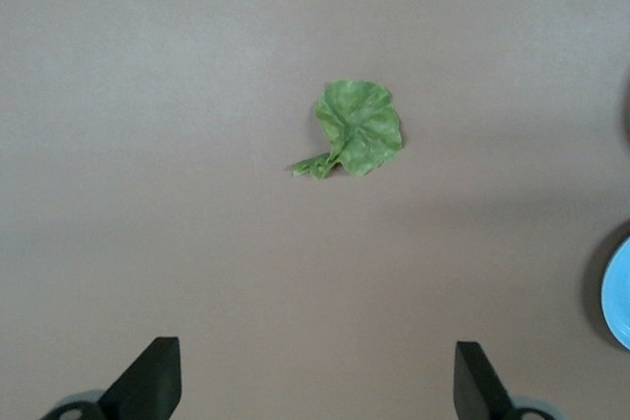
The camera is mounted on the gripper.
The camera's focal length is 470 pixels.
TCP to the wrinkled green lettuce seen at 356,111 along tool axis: 39 cm
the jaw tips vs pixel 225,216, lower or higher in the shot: Lower
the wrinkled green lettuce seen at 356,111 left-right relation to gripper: Right
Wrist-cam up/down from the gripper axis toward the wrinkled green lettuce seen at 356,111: Up
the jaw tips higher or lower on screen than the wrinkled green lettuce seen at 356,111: Lower
